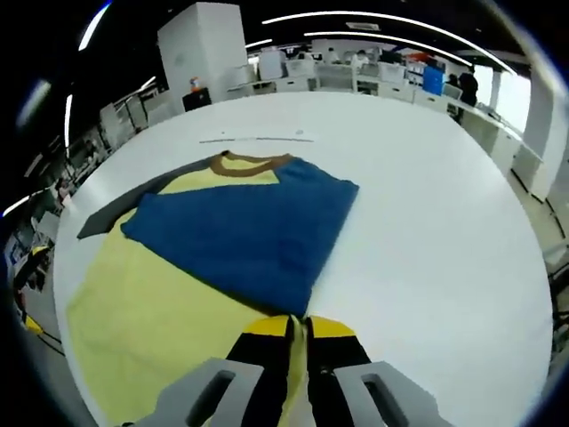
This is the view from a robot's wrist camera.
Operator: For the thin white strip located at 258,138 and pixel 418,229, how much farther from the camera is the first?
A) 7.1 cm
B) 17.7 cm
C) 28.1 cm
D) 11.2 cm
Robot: B
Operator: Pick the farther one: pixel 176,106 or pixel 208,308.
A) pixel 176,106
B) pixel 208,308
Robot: A
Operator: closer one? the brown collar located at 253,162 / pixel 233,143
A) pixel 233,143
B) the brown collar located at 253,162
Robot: B
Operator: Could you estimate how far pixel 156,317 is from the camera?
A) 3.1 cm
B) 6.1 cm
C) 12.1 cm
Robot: C
